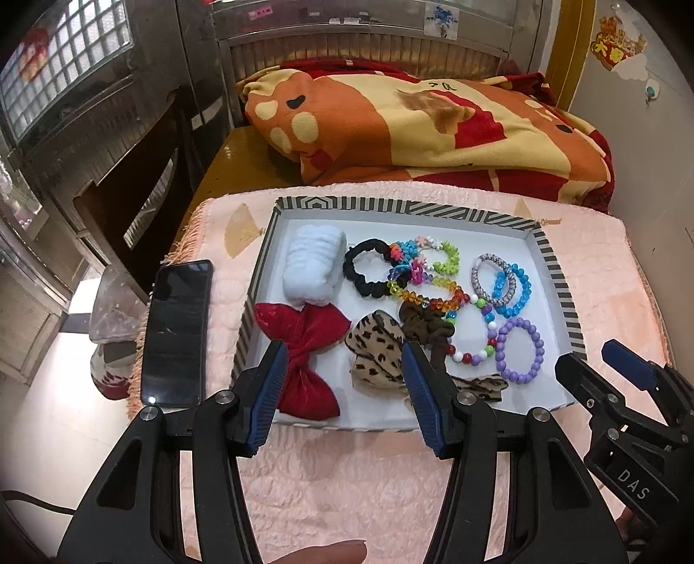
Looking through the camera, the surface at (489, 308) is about 237 mm away.
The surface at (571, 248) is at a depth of 296 mm.
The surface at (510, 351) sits 221 mm from the camera.
